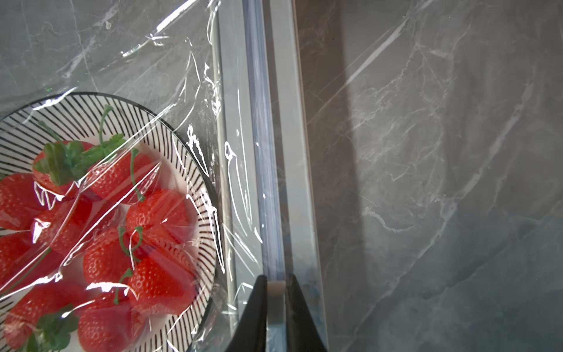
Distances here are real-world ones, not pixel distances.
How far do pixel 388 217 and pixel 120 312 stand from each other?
0.206 meters

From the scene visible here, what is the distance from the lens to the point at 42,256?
0.429 ft

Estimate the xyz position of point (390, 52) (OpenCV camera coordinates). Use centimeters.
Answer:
(10.3, -9.9, 17.6)

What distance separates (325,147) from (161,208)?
13.4cm

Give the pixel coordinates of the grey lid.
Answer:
(292, 153)

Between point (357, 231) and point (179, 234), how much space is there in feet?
0.456

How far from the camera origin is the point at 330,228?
167 mm

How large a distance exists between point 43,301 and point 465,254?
0.308 m

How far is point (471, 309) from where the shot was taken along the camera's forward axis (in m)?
0.158

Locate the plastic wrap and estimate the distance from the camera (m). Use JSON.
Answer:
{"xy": [195, 91], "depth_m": 0.179}

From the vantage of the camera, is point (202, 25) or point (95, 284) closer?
point (95, 284)

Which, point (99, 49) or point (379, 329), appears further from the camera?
point (99, 49)

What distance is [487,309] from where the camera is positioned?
158mm

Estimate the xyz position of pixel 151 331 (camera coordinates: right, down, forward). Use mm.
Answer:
(-88, 105, 139)

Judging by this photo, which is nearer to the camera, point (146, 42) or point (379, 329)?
point (379, 329)

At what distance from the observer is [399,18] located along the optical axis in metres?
0.178

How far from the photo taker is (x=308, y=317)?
67mm

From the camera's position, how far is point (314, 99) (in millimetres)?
175

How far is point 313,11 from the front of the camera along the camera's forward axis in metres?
0.182
